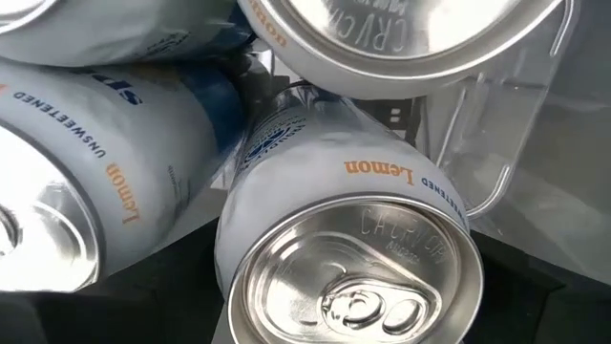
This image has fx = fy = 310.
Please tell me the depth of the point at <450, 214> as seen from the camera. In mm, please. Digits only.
65
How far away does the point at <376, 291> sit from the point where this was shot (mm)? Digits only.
70
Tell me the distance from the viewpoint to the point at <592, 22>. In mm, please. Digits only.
156
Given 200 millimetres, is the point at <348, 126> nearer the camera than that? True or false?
true
